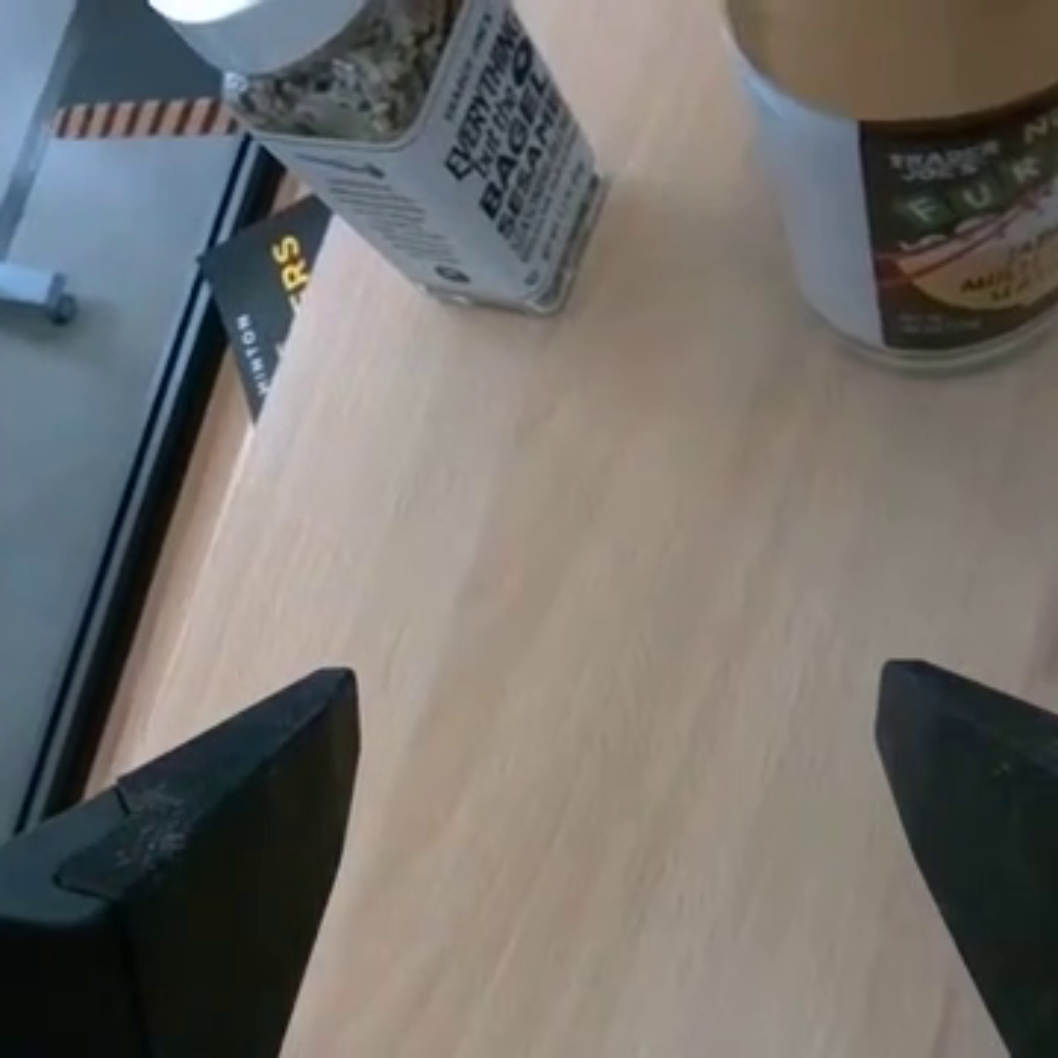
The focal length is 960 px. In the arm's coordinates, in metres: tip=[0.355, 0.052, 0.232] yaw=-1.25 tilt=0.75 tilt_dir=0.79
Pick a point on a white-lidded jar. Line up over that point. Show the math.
White-lidded jar: at (395, 92)
Going straight down, the gripper lands at: (756, 759)
Offset right in the picture ≈ -0.036 m
Offset up in the picture ≈ 0.104 m
Picture right, in the arm's axes = (cos(yaw), sin(yaw)) = (cos(-1.25), sin(-1.25)) = (0.315, -0.949)
Picture up, in the arm's axes = (-sin(yaw), cos(yaw)) = (0.949, 0.315)
Move = offset right × picture right + offset up × picture up = -0.036 × (0.315, -0.949) + 0.104 × (0.949, 0.315) = (0.087, 0.067) m
New position = tip + move = (0.355, 0.052) + (0.087, 0.067) = (0.442, 0.119) m
Distance to move = √(0.087² + 0.067²) = 0.110 m
Lined up to begin with (within 0.02 m)? 0.110 ≥ 0.02, so no
